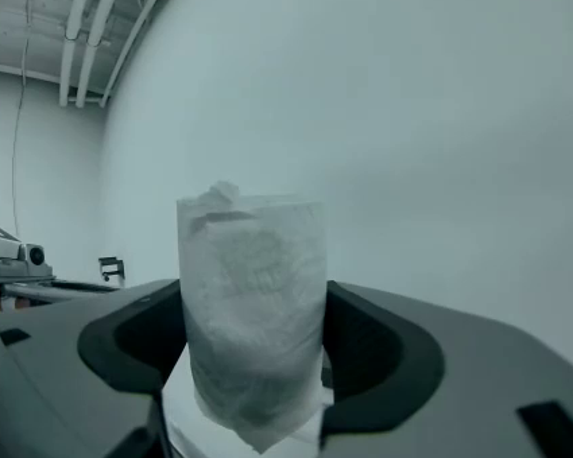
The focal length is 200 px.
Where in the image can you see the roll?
[252, 297]

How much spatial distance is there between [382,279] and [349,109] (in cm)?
19.5

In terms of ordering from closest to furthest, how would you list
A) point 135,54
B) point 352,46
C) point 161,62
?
1. point 352,46
2. point 161,62
3. point 135,54

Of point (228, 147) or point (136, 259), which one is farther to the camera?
point (136, 259)

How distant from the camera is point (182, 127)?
0.432 metres

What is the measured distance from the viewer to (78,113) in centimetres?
129.2

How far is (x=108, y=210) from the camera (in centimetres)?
108.9

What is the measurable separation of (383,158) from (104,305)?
24.2 centimetres

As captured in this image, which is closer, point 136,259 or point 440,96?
point 440,96

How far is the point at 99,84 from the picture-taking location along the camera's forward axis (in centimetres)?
130.7

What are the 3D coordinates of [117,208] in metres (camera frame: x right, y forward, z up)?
(-0.910, 0.890, 0.071)

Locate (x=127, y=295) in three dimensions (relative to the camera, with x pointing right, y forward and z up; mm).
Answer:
(-56, 62, -28)

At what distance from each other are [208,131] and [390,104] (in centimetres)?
34.0

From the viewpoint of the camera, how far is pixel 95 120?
1.443 meters

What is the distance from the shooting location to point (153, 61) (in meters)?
0.620

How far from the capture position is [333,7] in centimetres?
18.9

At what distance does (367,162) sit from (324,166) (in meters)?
0.052

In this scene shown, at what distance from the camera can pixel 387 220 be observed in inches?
8.19
